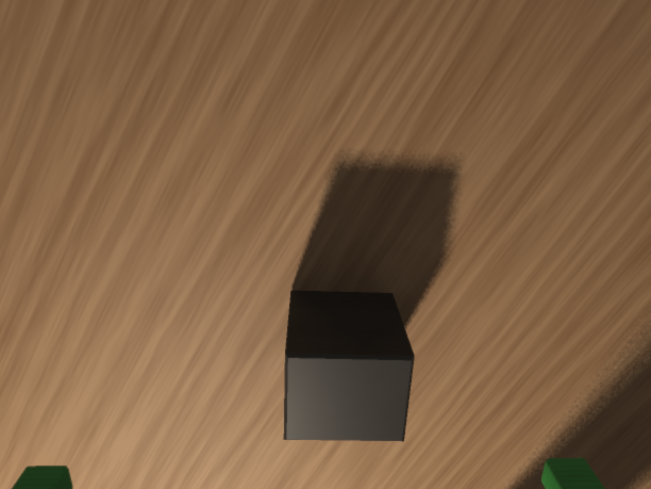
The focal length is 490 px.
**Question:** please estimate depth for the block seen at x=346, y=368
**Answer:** Looks like 19.1 cm.

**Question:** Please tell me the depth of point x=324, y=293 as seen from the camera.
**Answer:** 24.1 cm or so.

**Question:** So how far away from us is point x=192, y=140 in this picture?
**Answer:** Somewhere near 21.8 cm.

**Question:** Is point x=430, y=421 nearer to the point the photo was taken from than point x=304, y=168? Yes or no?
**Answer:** no

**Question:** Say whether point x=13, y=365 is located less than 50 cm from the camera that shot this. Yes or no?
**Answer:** yes

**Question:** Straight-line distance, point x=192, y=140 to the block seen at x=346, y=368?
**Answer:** Approximately 11.8 cm.

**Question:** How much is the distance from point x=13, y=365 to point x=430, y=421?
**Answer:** The distance is about 22.3 cm.

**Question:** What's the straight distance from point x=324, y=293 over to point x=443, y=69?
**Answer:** Roughly 11.4 cm.

